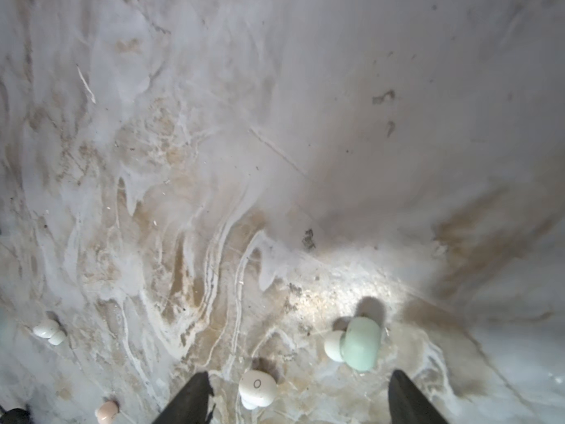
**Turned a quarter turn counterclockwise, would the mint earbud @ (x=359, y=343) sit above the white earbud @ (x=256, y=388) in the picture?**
yes

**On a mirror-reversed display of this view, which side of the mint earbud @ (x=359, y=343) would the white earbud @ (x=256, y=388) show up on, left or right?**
right

